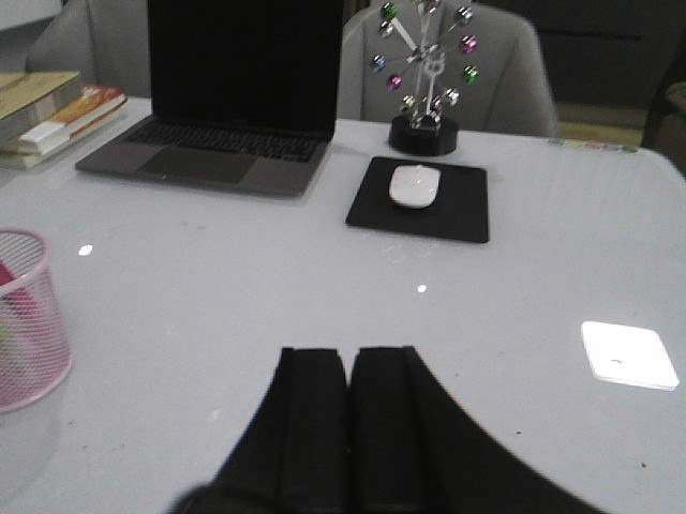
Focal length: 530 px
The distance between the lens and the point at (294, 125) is 82.8cm.
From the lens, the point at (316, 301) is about 48.6cm away.
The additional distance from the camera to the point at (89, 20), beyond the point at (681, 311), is 68.4cm.
